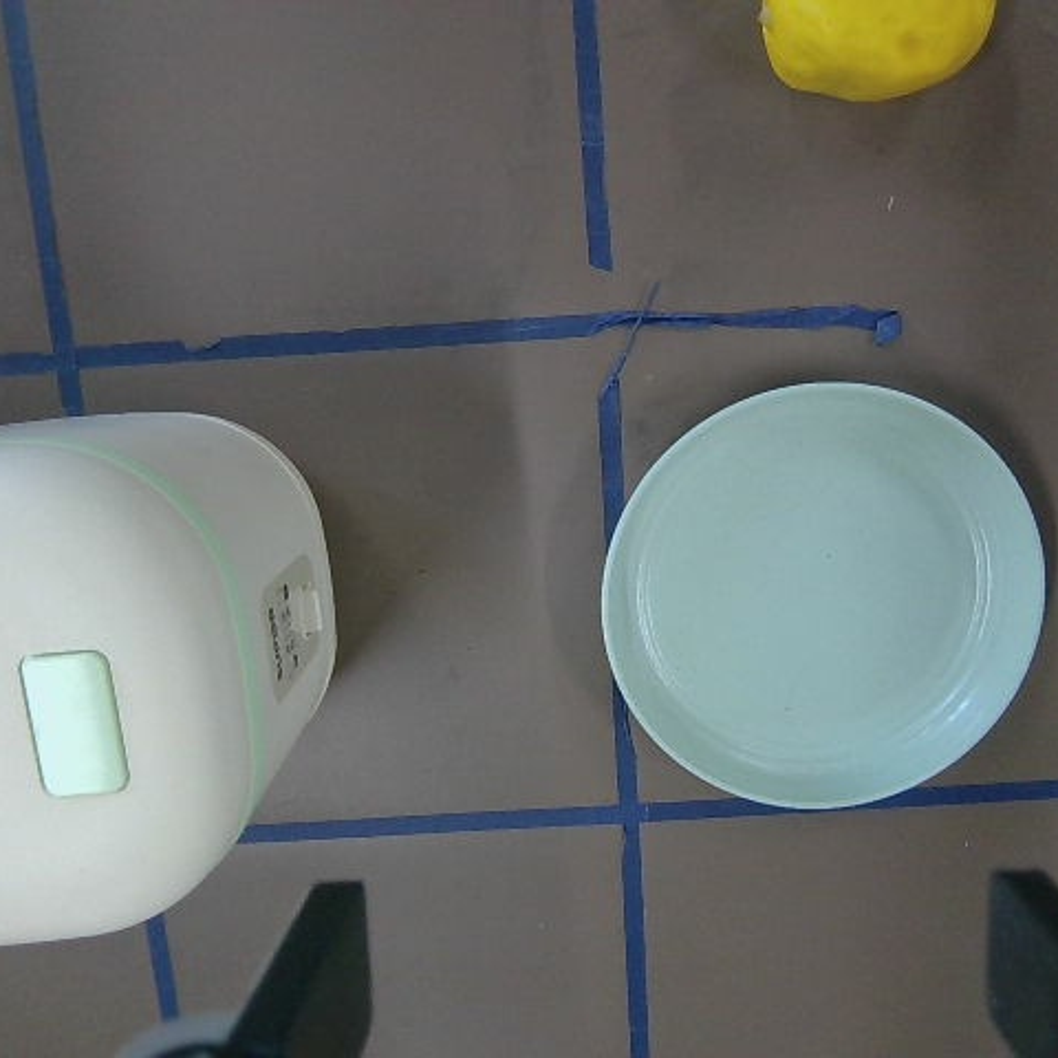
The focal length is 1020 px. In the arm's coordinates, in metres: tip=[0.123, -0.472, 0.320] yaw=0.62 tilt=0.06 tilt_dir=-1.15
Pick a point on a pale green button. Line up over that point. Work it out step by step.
Pale green button: at (69, 688)
Going straight down, the gripper lands at: (632, 558)
Error right in the picture ≈ -0.168 m
Error up in the picture ≈ -0.007 m
Picture right, in the arm's axes = (cos(yaw), sin(yaw)) = (cos(0.62), sin(0.62)) = (0.814, 0.581)
Picture up, in the arm's axes = (-sin(yaw), cos(yaw)) = (-0.581, 0.814)
Move = error right × picture right + error up × picture up = -0.168 × (0.814, 0.581) + (-0.007) × (-0.581, 0.814) = (-0.133, -0.103) m
Goal = tip + move = (0.123, -0.472) + (-0.133, -0.103) = (-0.010, -0.575) m
Distance to move = √((-0.133)² + (-0.103)²) = 0.168 m
Lined up already (within 0.02 m)? 0.168 ≥ 0.02, so no
